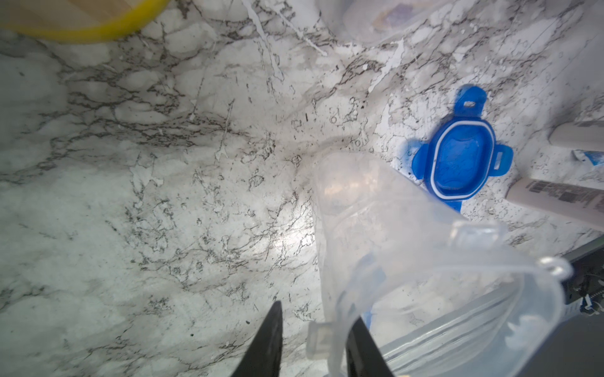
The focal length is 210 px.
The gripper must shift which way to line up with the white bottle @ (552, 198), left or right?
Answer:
Confirmed: right.
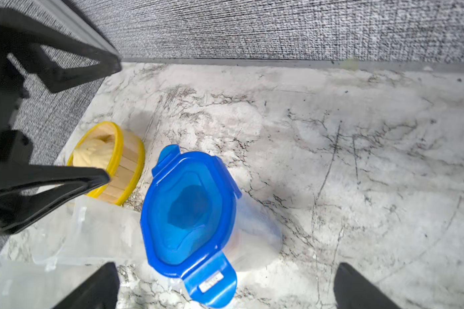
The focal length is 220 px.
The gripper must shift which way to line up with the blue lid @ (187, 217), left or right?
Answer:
Confirmed: left.
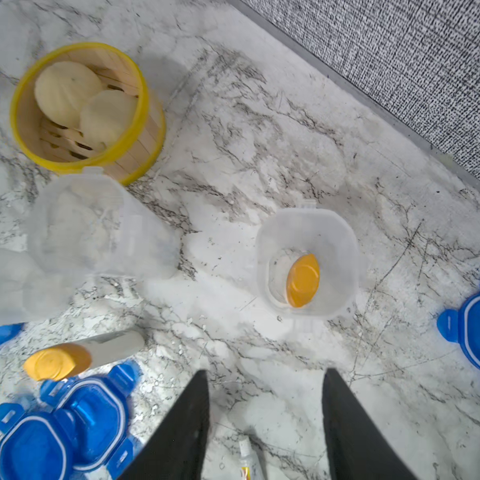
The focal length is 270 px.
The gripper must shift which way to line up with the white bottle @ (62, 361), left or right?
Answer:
Confirmed: left.
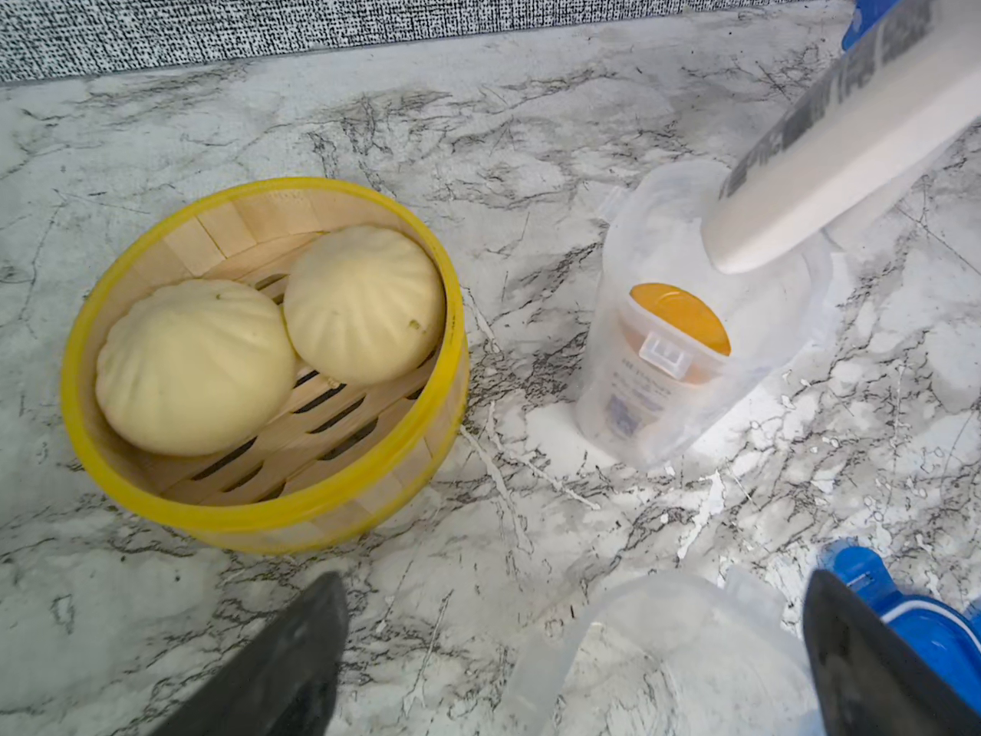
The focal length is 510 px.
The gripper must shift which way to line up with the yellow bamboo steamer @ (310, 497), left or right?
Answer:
Confirmed: left.
